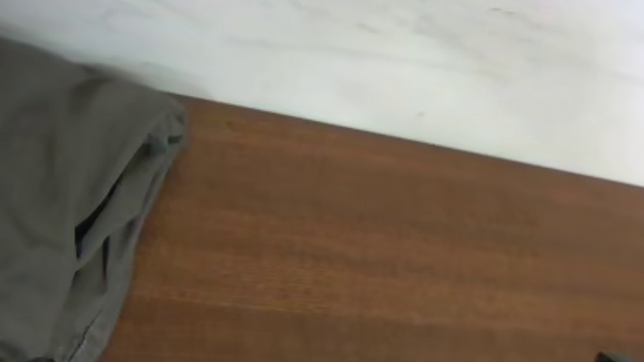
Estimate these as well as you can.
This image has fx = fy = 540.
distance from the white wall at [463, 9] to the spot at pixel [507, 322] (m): 0.230
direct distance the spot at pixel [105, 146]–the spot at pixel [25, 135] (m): 0.040
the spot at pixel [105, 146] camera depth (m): 0.308
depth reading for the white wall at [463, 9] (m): 0.318
